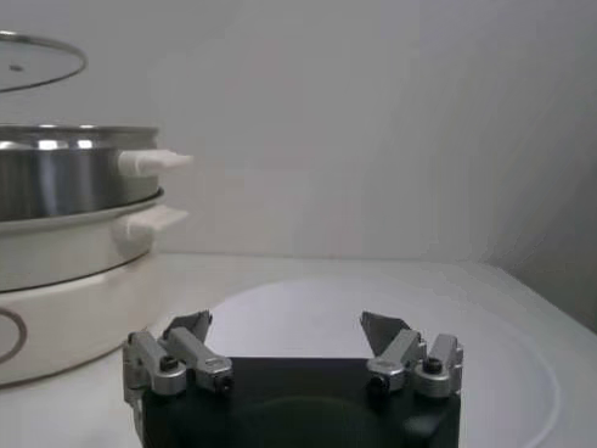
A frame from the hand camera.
1. what is distance between the spot at pixel 516,412 and the spot at pixel 358,40
Report lengths in mm. Leave out the unit.
550
2. Tell me the distance from the viewpoint to the steamer @ 9,171. Report lengths in mm. Leave out the unit.
291
3. Is the spot at pixel 55,285 or is the spot at pixel 406,189 the farther one from the camera?
spot at pixel 406,189
4. How far back from the lens is the spot at pixel 516,412 (mm)? Leave out the unit.
302
5. depth of the spot at pixel 523,402
Report lengths in mm. Leave out the unit.
309
6. Farther one, the spot at pixel 18,312 or the spot at pixel 358,40?
spot at pixel 358,40
7. How far off is the spot at pixel 258,251 from whoever took this picture (mm)? Leave out the unit.
731
